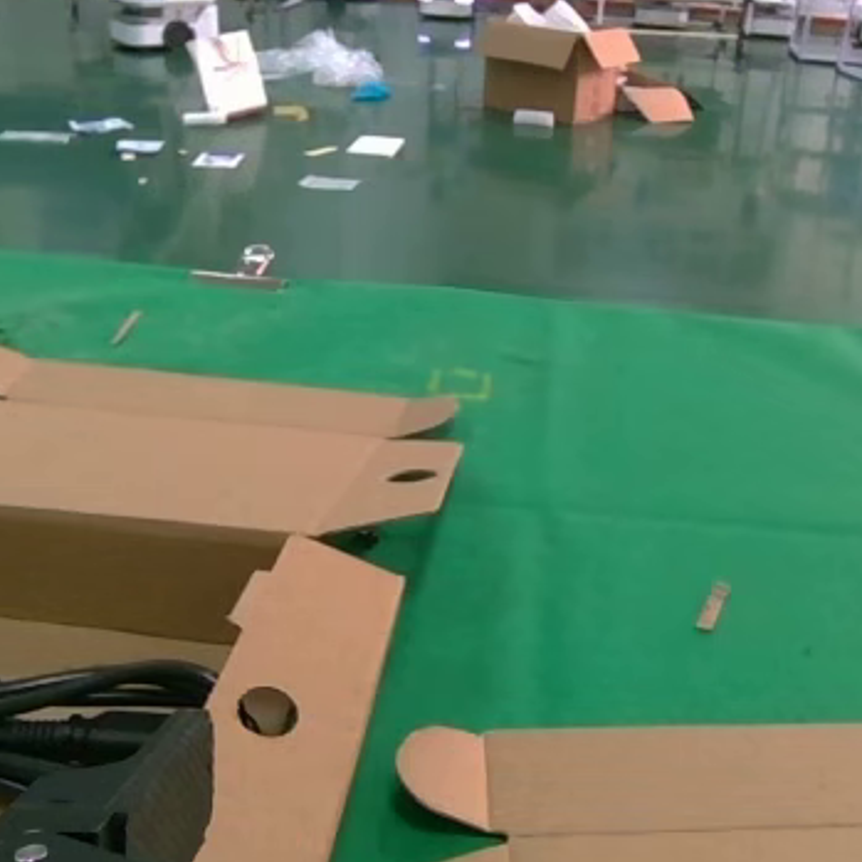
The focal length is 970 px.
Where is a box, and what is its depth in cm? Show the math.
Position in the image: (547, 70)
Opposite edges: (485, 67), (617, 78)
Span in pixels = sqrt((617 - 485)**2 + (78 - 67)**2) = 132 px
Physical span ~ 57.7 cm
Distance = focal length * physical span / span in pixels = 970 * 57.7 / 132 = 424.0 cm
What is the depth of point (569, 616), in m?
0.44
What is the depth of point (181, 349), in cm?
64.8
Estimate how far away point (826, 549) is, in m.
0.49
